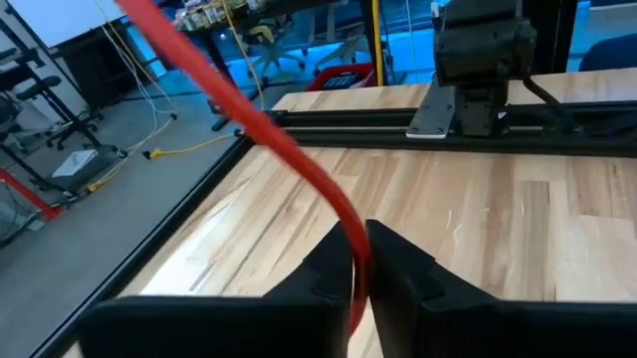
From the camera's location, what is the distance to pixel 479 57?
1.008 feet

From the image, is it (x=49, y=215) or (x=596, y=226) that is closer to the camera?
(x=596, y=226)

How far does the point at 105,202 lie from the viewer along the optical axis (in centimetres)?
239.3

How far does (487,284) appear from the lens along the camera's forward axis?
265 mm

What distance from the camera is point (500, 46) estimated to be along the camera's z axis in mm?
296

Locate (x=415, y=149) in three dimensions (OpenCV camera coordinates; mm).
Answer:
(123, -42, 420)

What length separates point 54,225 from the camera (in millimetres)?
2367

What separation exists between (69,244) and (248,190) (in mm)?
2281

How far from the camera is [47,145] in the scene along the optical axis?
11.936 ft

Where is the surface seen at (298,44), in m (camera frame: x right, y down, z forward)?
(-0.229, -1.348, 3.137)

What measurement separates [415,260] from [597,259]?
0.270 meters

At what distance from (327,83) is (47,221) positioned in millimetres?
2376

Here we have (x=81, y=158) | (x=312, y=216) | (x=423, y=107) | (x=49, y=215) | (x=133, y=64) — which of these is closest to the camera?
(x=312, y=216)

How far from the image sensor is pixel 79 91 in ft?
12.304

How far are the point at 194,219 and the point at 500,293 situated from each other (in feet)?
1.262

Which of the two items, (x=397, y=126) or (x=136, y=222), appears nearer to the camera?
(x=397, y=126)

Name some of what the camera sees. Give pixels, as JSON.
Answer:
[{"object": "red cord", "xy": [261, 134]}]

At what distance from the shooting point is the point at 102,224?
7.109ft
